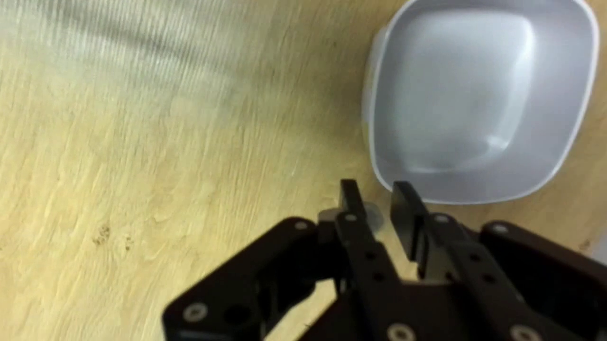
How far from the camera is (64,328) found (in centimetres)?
39.4

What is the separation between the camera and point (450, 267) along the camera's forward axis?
0.098m

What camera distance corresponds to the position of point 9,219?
34.7 centimetres

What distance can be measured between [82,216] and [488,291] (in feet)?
1.240

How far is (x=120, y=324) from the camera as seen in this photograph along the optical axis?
0.397m

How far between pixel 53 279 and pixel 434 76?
0.442 metres

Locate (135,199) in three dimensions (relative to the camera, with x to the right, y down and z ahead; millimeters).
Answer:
(-170, 28, 346)

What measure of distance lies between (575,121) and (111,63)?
400 millimetres

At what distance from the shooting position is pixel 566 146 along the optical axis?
11.47 inches

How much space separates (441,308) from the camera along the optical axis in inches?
3.41

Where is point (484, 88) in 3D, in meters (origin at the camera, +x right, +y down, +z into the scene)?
(0.170, -0.079, 0.332)

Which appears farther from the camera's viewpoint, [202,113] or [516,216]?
[516,216]

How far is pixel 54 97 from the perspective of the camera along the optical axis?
31.5cm

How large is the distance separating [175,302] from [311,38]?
0.272 metres

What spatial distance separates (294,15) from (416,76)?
0.407 feet

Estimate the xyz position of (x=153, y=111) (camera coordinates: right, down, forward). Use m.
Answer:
(-0.141, -0.056, 0.322)

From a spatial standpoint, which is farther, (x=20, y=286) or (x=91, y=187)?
(x=20, y=286)

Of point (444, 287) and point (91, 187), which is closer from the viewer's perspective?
point (444, 287)

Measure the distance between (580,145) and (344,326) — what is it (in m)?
0.404

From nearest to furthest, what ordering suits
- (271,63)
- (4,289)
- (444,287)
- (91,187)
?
(444,287) < (271,63) < (91,187) < (4,289)

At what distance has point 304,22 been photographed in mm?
305

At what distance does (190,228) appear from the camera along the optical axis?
1.187ft

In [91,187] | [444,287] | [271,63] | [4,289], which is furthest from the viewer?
[4,289]
